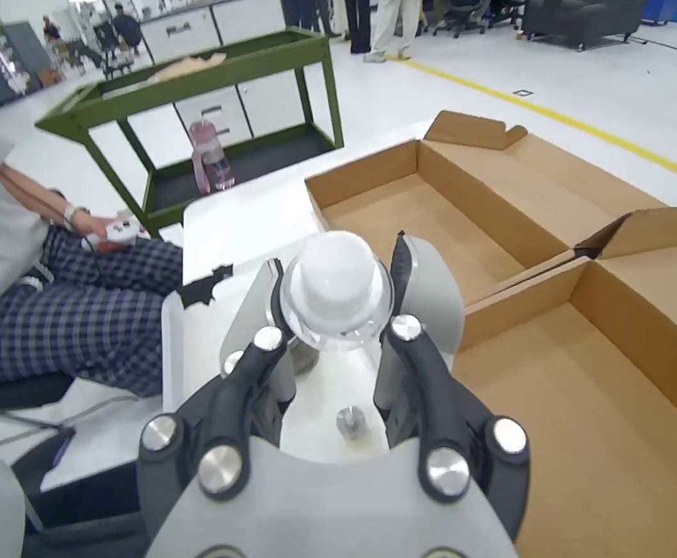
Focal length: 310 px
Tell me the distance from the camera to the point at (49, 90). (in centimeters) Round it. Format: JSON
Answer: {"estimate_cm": 394}
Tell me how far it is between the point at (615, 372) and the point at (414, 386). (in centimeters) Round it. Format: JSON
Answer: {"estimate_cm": 33}
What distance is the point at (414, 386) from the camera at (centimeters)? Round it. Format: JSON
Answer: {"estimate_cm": 8}
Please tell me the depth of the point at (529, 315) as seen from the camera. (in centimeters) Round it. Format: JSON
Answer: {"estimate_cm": 33}
